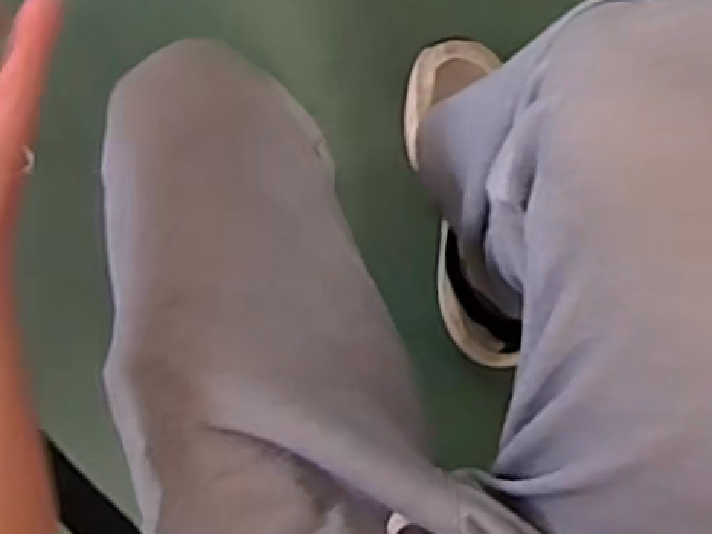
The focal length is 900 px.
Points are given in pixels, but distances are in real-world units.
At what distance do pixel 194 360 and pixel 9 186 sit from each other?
14.5 centimetres

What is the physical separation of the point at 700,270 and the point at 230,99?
32.8cm

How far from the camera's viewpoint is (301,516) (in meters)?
0.513

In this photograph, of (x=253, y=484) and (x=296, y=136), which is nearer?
(x=253, y=484)

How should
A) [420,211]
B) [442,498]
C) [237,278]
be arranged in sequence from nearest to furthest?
[442,498], [237,278], [420,211]

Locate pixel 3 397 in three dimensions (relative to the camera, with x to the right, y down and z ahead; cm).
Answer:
(-18.0, 6.6, 44.4)

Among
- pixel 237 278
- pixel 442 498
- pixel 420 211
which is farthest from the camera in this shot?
pixel 420 211

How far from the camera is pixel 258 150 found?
0.579 m

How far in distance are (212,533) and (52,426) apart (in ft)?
1.125

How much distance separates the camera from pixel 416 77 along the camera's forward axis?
0.800 m

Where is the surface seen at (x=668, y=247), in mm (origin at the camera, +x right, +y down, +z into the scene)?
(111, -8, 346)

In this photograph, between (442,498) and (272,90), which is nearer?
(442,498)

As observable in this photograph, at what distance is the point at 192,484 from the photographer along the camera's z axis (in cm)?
51.3

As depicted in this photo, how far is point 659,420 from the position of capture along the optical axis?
39.2cm

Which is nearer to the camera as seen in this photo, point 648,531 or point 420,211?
point 648,531

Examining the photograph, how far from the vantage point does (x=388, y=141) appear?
0.863 meters

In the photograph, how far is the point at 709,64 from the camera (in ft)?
1.092

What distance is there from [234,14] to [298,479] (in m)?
0.447

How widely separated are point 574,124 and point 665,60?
38 millimetres

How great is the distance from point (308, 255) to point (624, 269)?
0.258m

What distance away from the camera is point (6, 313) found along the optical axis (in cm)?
45.2

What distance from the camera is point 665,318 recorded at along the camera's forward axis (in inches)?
14.18

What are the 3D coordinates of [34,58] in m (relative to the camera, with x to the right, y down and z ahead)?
(-0.164, -0.106, 0.434)
